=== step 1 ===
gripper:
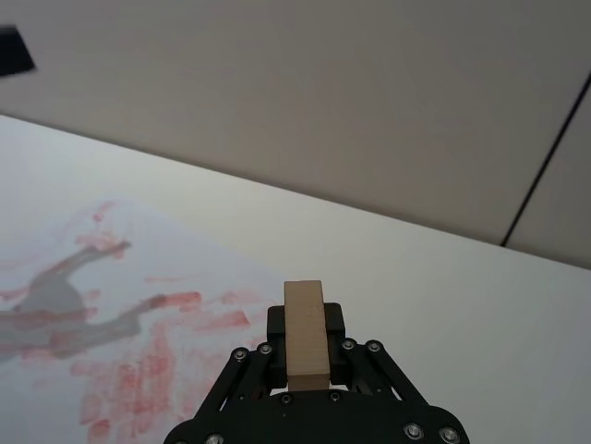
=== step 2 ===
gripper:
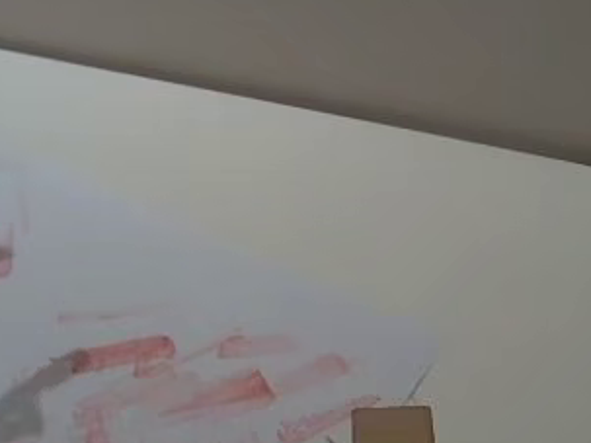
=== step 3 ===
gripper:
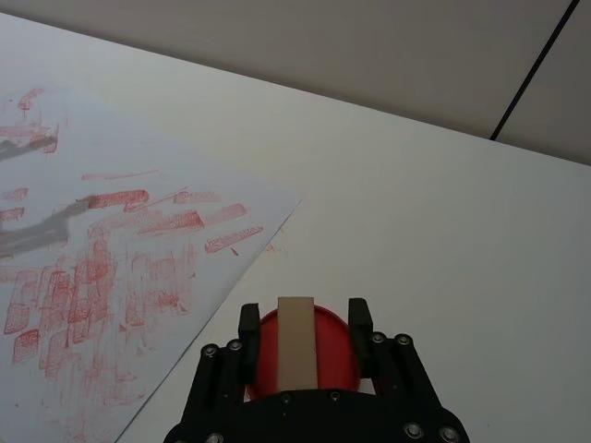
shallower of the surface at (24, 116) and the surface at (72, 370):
surface at (72, 370)
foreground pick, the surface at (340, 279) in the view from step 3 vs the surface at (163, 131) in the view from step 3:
surface at (340, 279) in the view from step 3
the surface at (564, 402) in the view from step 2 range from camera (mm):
282
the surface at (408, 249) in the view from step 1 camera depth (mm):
358
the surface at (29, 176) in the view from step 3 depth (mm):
282
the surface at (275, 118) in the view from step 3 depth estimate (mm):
328
